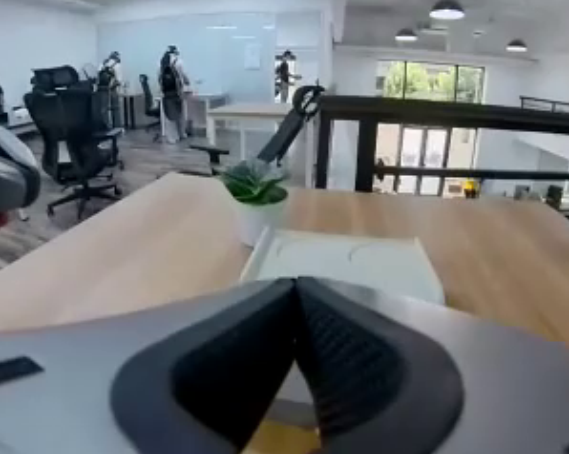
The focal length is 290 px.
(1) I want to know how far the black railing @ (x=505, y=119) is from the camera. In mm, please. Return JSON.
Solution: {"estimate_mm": 773}
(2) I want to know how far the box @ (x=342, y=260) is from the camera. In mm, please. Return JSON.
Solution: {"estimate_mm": 415}
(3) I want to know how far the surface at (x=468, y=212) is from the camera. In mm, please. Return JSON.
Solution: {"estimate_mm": 693}
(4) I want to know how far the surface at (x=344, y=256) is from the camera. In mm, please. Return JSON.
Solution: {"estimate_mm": 422}
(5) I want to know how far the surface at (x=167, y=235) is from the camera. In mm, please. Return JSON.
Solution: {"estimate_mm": 590}
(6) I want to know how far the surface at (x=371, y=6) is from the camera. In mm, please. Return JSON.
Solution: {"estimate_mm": 4799}
